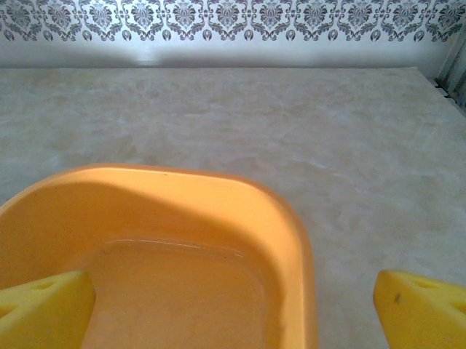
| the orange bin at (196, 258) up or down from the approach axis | down |
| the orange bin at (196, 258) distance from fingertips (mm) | 108 |
